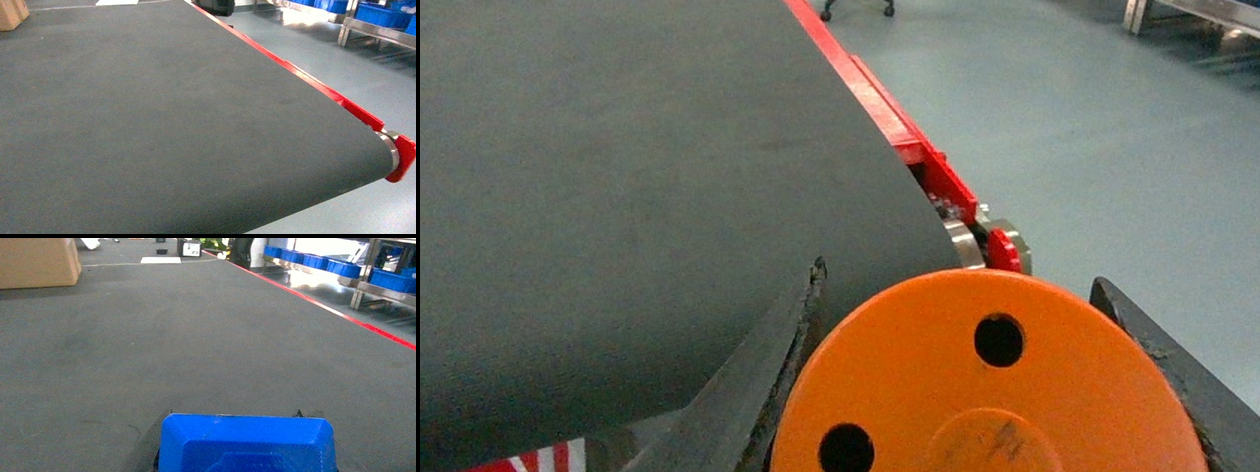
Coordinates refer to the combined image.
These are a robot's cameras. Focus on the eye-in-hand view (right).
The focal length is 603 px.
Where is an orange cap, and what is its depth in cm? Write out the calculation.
Pixel: (988, 409)
Opposite edges: (797, 383), (1167, 383)
Span in pixels = 1167 - 797 = 370 px
True span ≈ 4.0 cm
Distance from the camera = focal length * true span / span in pixels = 603 * 4.0 / 370 = 6.5 cm
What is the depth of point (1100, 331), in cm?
6.7
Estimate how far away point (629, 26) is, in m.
0.854
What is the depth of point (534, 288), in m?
0.402
